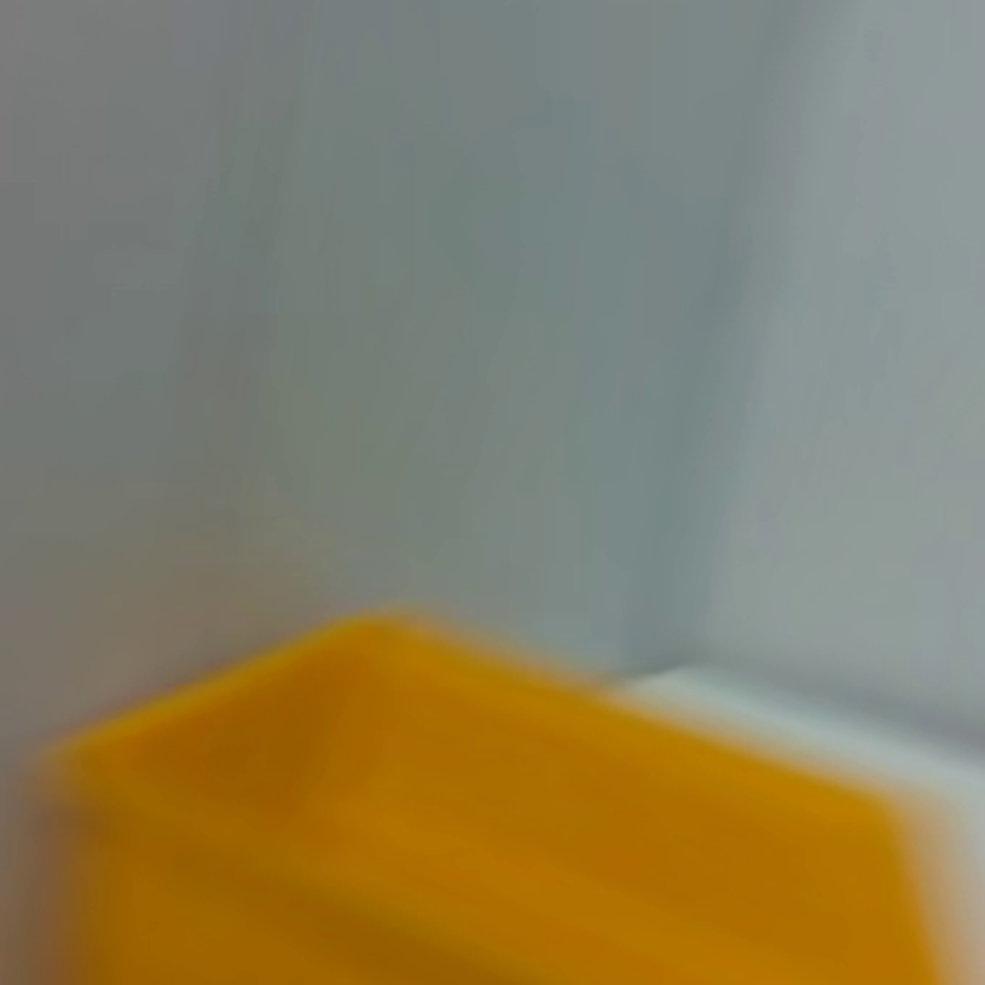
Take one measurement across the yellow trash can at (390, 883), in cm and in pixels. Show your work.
True span ≈ 22.1 cm
Edge pixels: (70, 883), (914, 883)
Span in the image = 914 - 70 = 844 px
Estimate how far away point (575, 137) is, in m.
0.641
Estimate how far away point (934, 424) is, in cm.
78.9
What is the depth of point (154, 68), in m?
0.427
